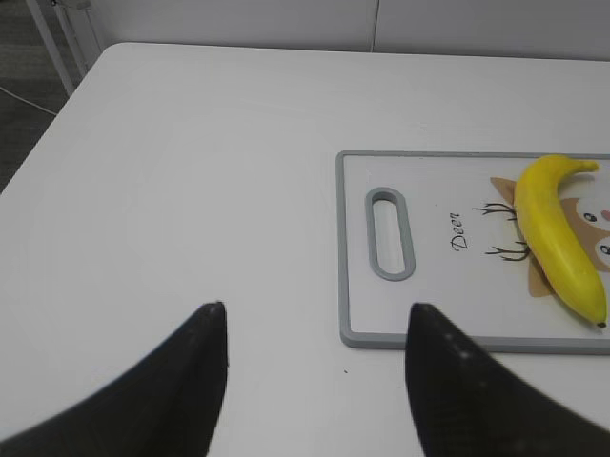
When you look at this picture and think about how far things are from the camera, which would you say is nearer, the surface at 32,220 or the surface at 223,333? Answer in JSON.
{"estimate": "surface at 223,333"}
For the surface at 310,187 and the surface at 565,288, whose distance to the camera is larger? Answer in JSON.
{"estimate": "surface at 310,187"}
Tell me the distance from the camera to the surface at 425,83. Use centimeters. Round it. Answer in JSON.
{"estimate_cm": 62}
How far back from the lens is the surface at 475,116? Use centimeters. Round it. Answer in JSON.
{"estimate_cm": 57}
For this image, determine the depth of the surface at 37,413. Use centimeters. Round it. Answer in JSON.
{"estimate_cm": 34}
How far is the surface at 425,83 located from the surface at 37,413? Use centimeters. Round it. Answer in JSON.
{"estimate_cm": 55}
